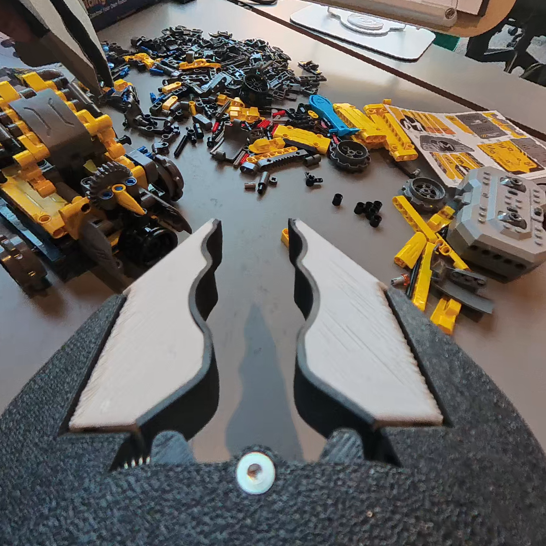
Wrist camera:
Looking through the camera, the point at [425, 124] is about 387 mm away.
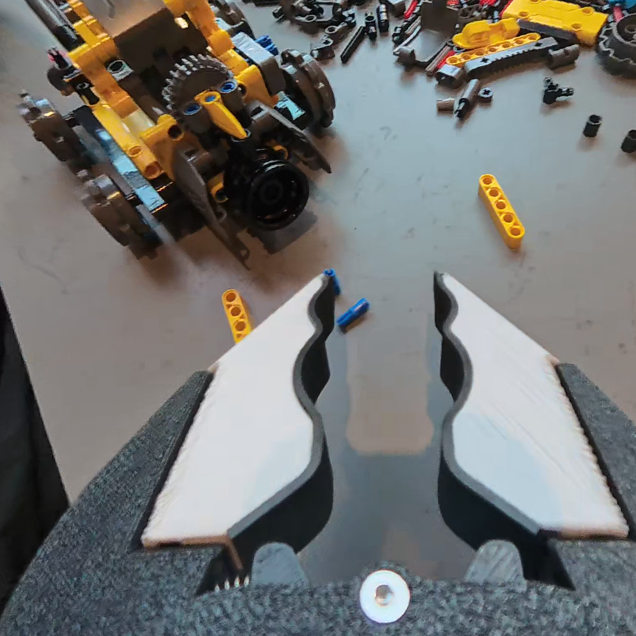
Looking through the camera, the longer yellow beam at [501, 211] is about 185 mm away.
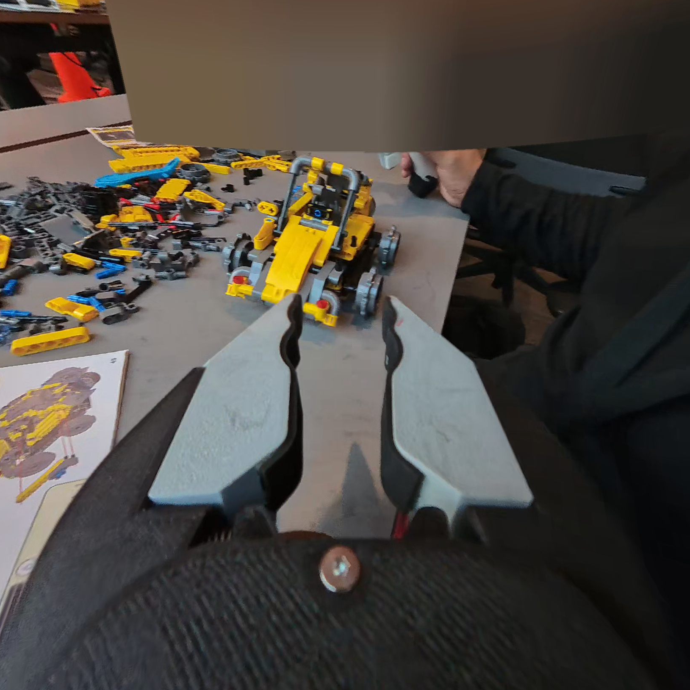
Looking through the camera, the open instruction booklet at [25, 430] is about 180 mm away.
